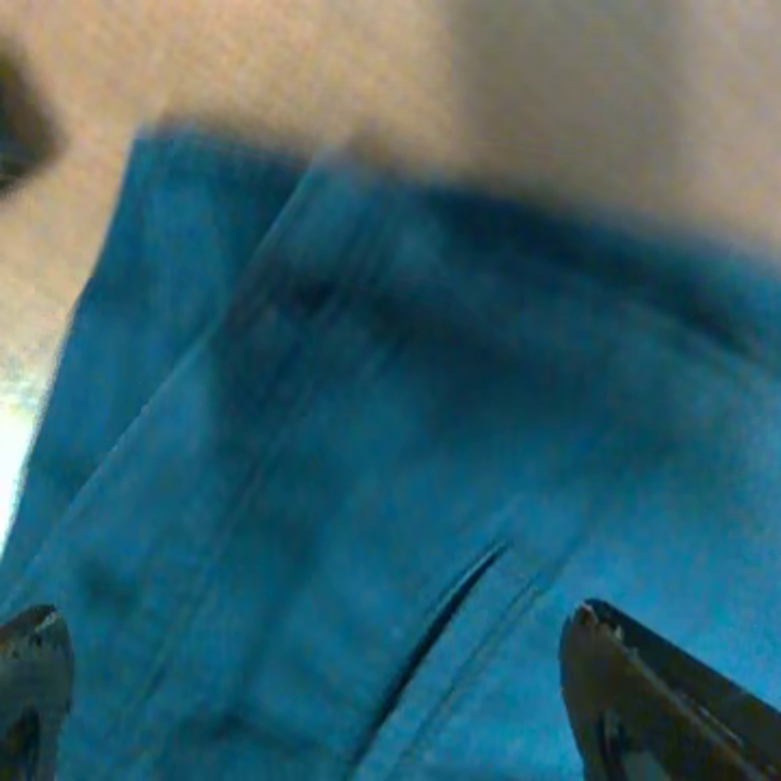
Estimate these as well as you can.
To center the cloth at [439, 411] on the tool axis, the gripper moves 3.5 centimeters right and 2.1 centimeters down.
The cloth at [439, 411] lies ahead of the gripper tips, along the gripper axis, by 10.7 centimeters.
